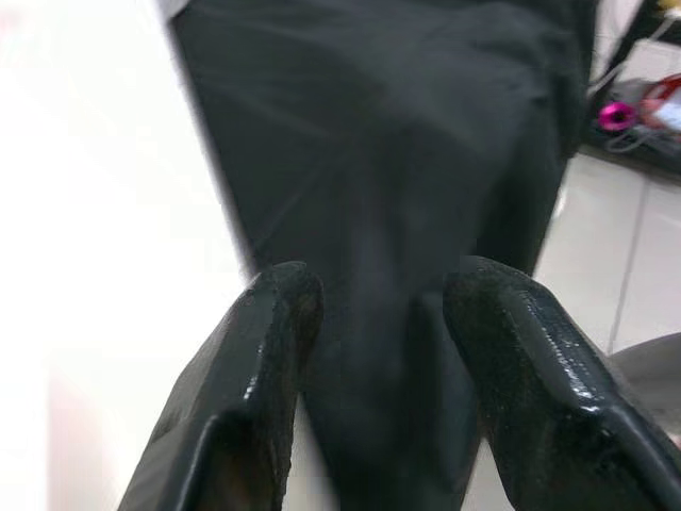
How long would a straight line from the spot at [408, 371] to the spot at [293, 282] be (centimeters)? No need to be exact.
=> Approximately 4 centimeters.
Depth to the spot at [633, 260], please. Report lengths in centimeters. No need to be exact.
=> Approximately 88 centimeters.
Would you say the spot at [167, 417] sits under 3 centimeters away from the camera? (yes/no)
=> No.
So how far away from us is the spot at [231, 367] in this picture (centimeters)? No need to be exact.
=> Approximately 6 centimeters.
How far away does the spot at [394, 340] sit from the point where this was shot (centimeters)? No need to be exact.
=> Approximately 11 centimeters.
Guess how far the spot at [293, 375] is from the lens. Report lengths in centimeters. No need to be exact.
=> Approximately 7 centimeters.
Roughly how far is the spot at [231, 367] from the spot at [633, 260] in the actual scene (centimeters)? No need to be exact.
=> Approximately 103 centimeters.
Which one's further back, the spot at [293, 282] or the spot at [408, 371]?
=> The spot at [408, 371].
